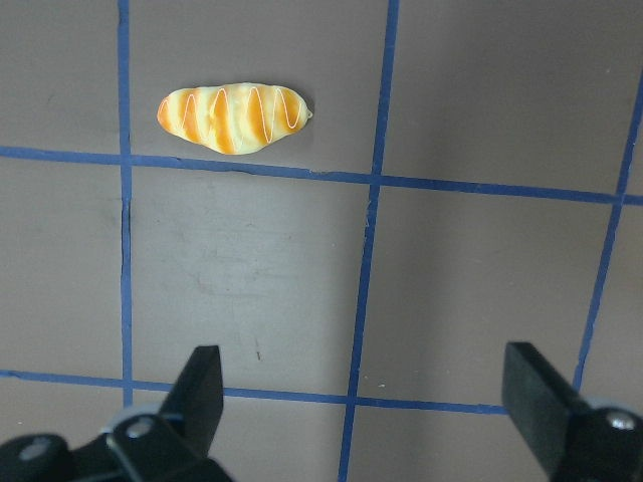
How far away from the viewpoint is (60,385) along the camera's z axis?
0.506m

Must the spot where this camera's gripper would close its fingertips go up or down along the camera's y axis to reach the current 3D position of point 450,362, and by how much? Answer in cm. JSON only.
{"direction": "down", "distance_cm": 9.2}

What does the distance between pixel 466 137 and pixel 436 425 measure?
31.2 centimetres

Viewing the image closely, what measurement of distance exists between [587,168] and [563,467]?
44.1cm

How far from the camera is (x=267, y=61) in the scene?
0.430 metres

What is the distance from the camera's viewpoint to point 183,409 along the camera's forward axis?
10.8 cm

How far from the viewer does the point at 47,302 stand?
1.589ft

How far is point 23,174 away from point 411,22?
15.52 inches

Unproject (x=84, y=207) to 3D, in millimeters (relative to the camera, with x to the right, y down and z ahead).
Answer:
(-241, -32, 461)

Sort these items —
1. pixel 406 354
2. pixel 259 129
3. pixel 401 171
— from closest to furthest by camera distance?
pixel 259 129, pixel 401 171, pixel 406 354

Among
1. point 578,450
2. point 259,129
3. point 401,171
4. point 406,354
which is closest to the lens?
point 578,450

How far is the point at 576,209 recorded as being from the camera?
46.2 cm

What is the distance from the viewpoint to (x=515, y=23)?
423 millimetres

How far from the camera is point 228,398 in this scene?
1.676 ft

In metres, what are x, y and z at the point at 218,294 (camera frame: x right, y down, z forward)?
(-0.114, 0.057, 0.483)

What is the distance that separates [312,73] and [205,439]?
1.223 ft

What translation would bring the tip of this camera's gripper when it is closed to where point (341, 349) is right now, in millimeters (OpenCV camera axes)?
(0, 78, 338)

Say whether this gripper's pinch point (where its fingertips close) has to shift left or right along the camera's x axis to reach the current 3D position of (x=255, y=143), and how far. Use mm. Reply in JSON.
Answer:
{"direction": "left", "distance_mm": 77}

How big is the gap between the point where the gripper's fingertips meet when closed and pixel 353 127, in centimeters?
32.0

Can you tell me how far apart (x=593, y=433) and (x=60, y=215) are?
49.1cm

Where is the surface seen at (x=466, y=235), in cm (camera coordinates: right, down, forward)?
(13.6, -0.4, 46.8)

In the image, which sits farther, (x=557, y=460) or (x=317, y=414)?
(x=317, y=414)

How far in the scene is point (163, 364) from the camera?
501mm

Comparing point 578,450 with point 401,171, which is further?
point 401,171

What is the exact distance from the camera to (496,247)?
18.55 inches

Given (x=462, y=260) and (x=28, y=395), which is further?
(x=28, y=395)

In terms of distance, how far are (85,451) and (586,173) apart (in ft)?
1.565
